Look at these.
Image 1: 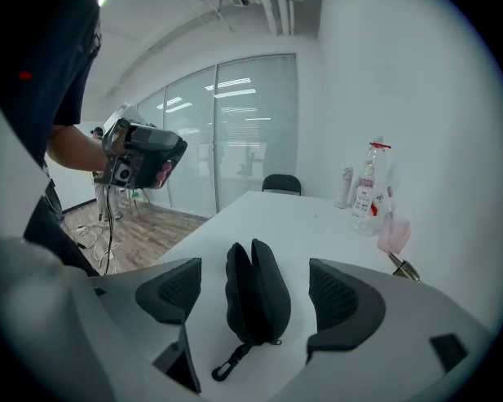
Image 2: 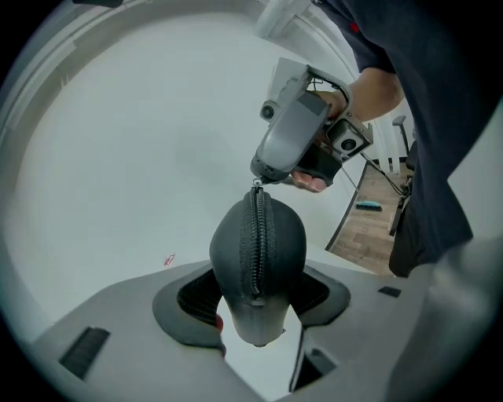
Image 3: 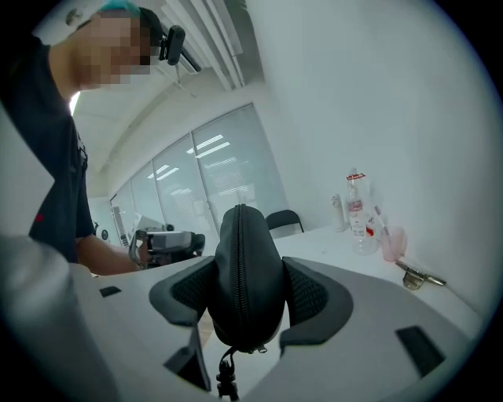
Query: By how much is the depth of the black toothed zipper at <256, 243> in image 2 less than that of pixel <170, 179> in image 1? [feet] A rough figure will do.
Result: 7 ft
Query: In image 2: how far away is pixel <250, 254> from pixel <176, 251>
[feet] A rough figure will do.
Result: ~2 ft
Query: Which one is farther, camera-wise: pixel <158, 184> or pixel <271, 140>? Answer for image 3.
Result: pixel <158, 184>
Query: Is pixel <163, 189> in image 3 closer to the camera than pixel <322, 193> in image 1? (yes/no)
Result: no
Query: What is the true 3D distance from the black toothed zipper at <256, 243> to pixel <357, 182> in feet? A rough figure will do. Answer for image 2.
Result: ~5 ft
